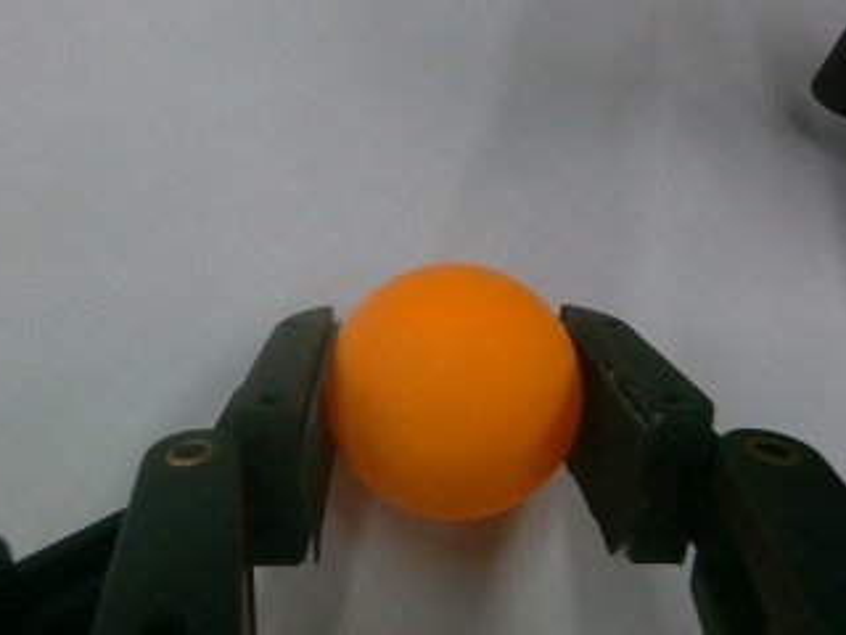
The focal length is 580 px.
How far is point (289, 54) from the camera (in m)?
0.167
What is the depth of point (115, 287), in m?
0.120
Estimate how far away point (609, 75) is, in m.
0.180
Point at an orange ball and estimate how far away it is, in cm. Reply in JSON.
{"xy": [456, 377], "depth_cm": 6.9}
